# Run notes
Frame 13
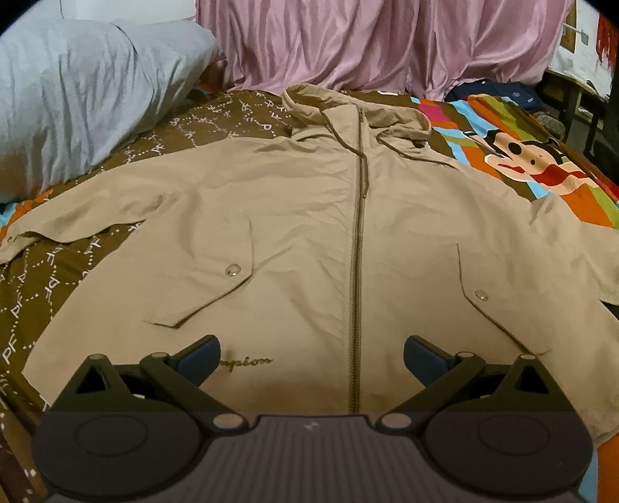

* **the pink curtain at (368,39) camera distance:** 788 mm
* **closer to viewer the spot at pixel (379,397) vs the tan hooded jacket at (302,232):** the spot at pixel (379,397)
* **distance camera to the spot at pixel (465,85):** 916 mm
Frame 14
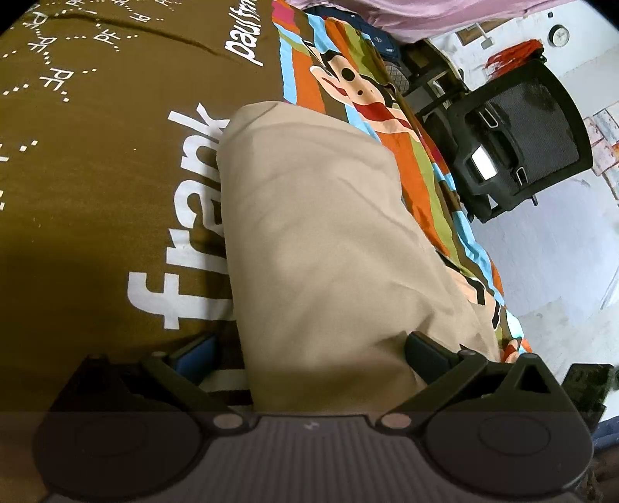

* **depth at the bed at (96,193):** 125 mm
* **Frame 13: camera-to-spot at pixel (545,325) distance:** 200 mm
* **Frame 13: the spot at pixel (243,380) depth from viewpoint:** 168 mm
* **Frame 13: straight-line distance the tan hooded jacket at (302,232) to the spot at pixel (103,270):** 214 mm
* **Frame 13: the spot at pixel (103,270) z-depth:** 238 mm
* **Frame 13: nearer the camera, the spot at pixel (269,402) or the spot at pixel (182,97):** the spot at pixel (269,402)
